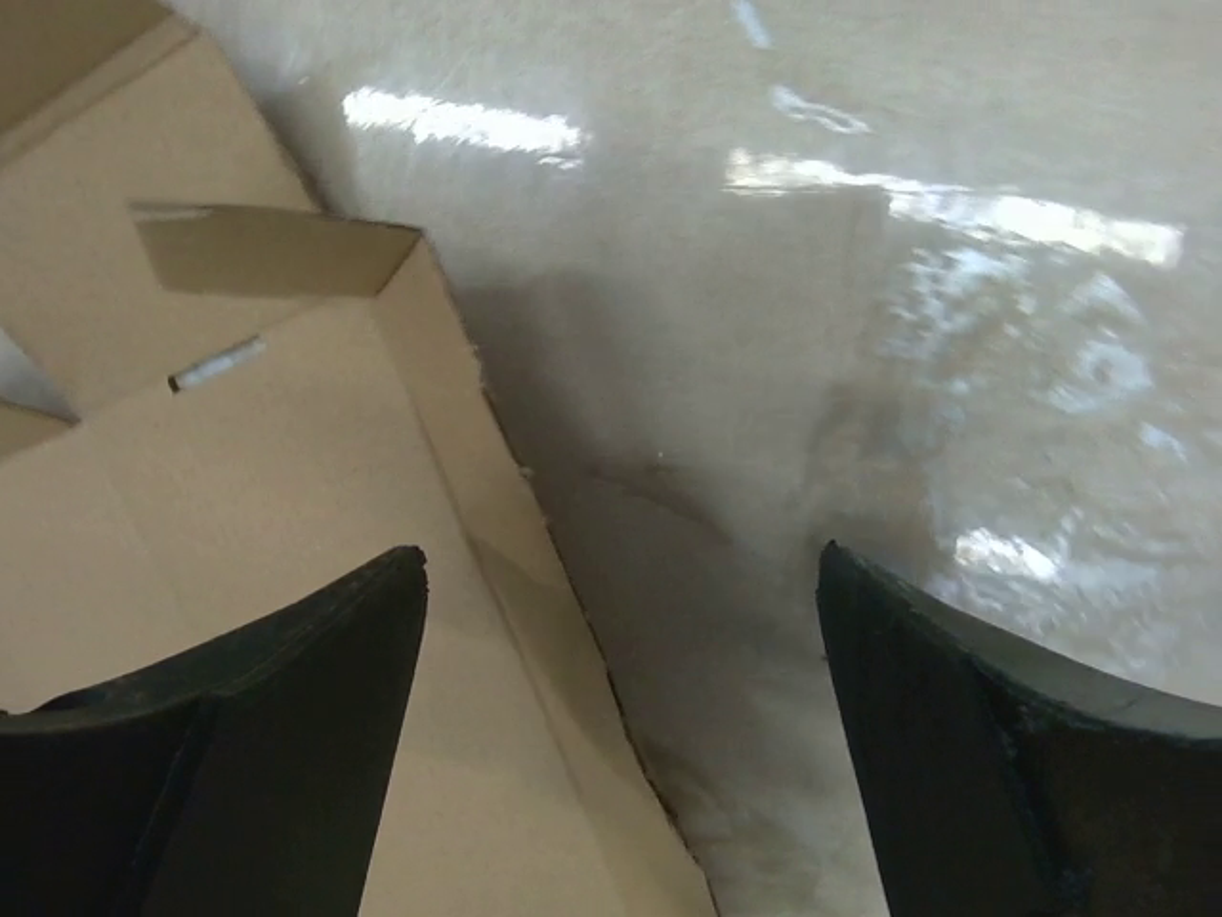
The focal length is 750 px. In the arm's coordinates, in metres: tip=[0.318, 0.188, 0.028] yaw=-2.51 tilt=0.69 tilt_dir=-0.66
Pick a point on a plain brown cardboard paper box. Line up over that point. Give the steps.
Plain brown cardboard paper box: at (167, 516)
Where the gripper would land: (633, 540)
Offset right in the image ≈ -0.121 m
Offset up in the image ≈ -0.002 m
Image right, in the arm's axes = (cos(yaw), sin(yaw)) = (cos(-2.51), sin(-2.51)) = (-0.807, -0.590)
Image up, in the arm's axes = (-sin(yaw), cos(yaw)) = (0.590, -0.807)
Move = offset right × image right + offset up × image up = -0.121 × (-0.807, -0.590) + (-0.002) × (0.590, -0.807) = (0.096, 0.073) m
Target = tip + move = (0.318, 0.188) + (0.096, 0.073) = (0.414, 0.261) m
Length of the move = √(0.096² + 0.073²) = 0.121 m
Already lined up (within 0.02 m)? 0.121 ≥ 0.02, so no
